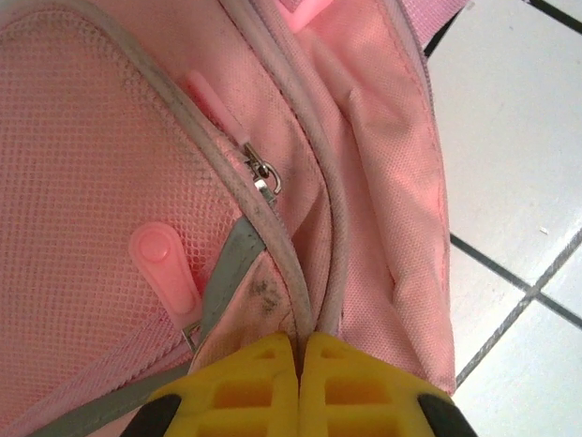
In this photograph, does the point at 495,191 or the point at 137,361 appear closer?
the point at 137,361

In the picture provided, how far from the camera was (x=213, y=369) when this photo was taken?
0.073m

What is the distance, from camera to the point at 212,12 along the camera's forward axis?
0.364 ft

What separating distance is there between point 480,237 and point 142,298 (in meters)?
0.144

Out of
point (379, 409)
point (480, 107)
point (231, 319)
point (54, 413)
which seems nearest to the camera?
point (379, 409)

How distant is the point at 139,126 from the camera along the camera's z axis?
10.3cm

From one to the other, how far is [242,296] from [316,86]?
0.072 m

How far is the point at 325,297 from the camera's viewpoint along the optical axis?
0.340 feet

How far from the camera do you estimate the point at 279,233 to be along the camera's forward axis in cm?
9.3

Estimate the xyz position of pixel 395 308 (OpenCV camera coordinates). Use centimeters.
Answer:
(3.3, 2.9, 11.7)

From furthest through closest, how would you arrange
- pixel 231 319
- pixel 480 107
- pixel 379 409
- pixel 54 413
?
pixel 480 107 > pixel 54 413 > pixel 231 319 > pixel 379 409

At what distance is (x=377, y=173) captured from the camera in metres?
0.115

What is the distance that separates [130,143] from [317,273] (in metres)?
0.064

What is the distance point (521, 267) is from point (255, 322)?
0.442ft

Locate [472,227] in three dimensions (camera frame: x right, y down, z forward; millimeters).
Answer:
(83, 4, 169)

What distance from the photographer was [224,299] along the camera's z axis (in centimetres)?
9.4

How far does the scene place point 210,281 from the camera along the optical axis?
0.099 meters

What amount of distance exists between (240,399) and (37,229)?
84 millimetres

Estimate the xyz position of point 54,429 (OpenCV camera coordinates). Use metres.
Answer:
(-0.075, 0.067, 0.116)

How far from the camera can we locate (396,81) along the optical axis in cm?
12.1

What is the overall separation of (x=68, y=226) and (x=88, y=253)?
0.010 meters

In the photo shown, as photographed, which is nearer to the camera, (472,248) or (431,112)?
(431,112)

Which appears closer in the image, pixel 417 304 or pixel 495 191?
pixel 417 304
